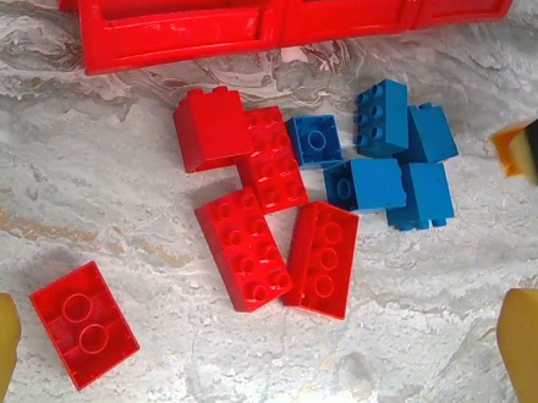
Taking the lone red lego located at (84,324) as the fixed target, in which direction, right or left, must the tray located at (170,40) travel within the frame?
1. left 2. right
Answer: 1.
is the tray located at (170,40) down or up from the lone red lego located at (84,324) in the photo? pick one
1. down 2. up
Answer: 2.
